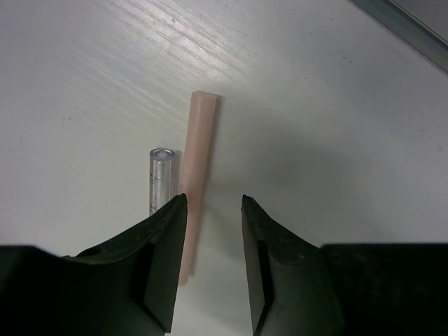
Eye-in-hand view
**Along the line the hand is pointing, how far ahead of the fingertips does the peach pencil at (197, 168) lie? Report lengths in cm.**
2.0

